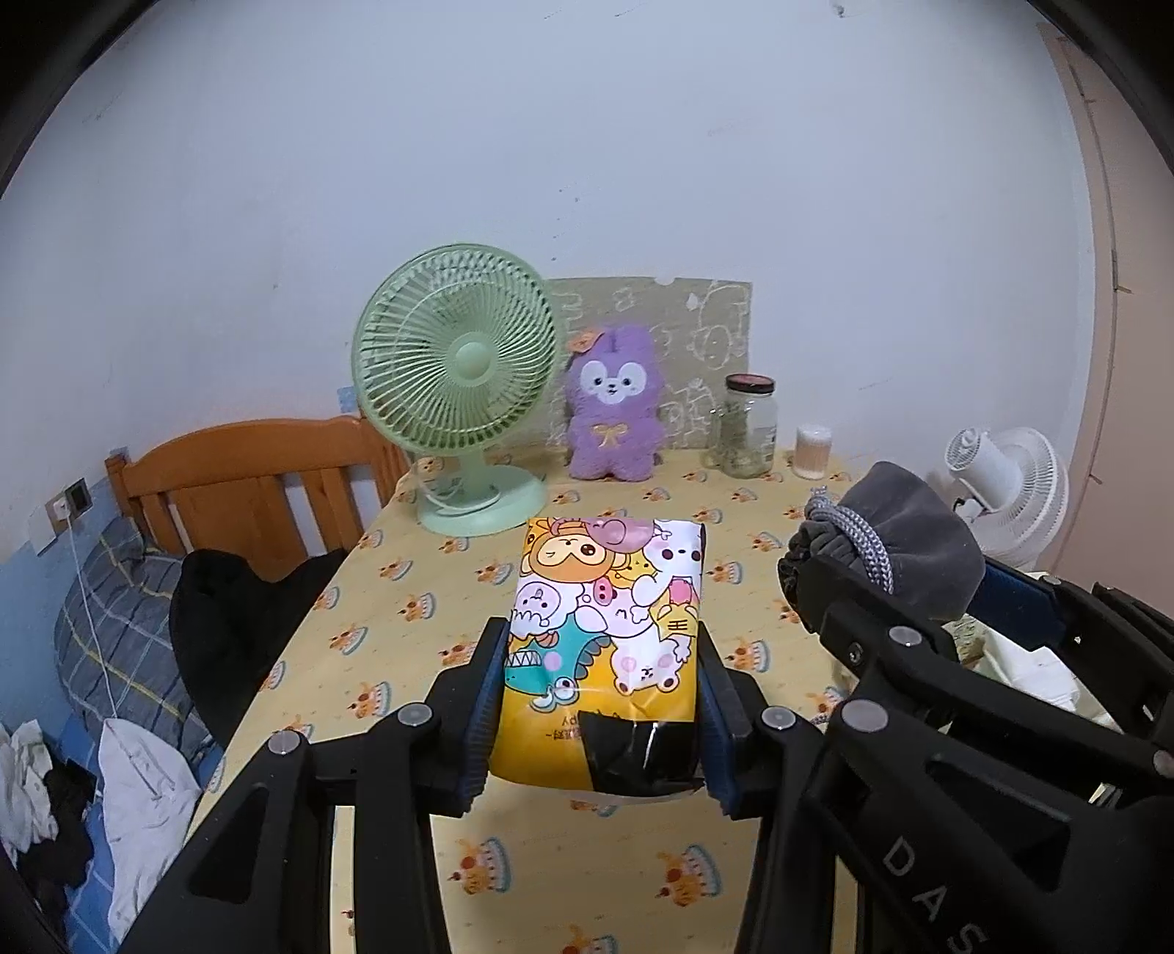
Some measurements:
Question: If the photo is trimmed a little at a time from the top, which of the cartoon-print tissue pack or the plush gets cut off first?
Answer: The plush

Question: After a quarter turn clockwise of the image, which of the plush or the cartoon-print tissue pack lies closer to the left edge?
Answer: The cartoon-print tissue pack

